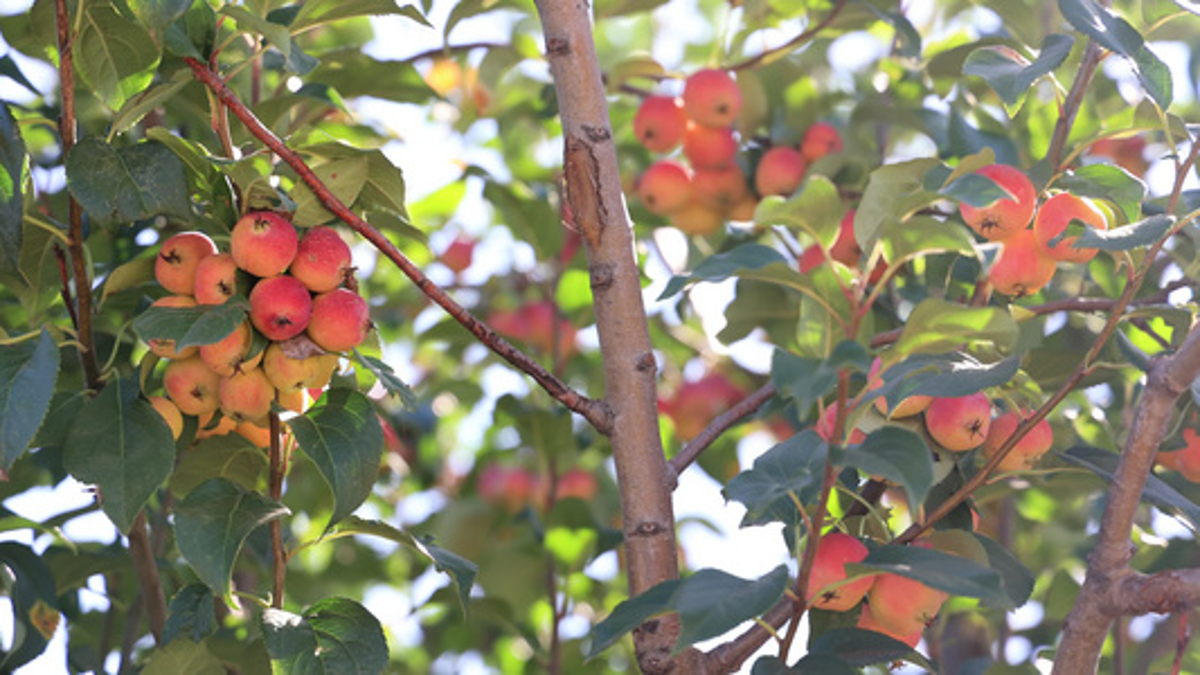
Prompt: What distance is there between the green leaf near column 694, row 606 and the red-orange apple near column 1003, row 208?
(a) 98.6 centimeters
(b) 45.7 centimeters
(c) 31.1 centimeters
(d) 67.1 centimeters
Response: c

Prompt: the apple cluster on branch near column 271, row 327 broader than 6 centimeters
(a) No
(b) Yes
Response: b

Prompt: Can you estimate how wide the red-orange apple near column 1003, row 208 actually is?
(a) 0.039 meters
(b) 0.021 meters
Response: a

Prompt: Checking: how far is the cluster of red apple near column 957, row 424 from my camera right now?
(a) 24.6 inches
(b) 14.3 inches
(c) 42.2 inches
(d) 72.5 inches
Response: c

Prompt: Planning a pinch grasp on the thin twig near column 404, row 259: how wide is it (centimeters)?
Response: 0.7 centimeters

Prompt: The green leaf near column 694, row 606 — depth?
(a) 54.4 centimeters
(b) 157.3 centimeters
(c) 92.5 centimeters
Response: c

